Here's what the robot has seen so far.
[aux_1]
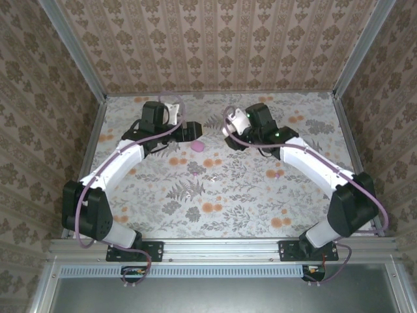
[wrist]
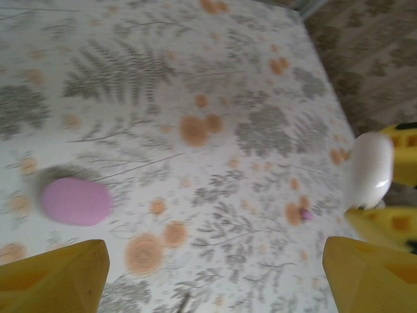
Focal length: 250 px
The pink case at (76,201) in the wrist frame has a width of 0.042 m.
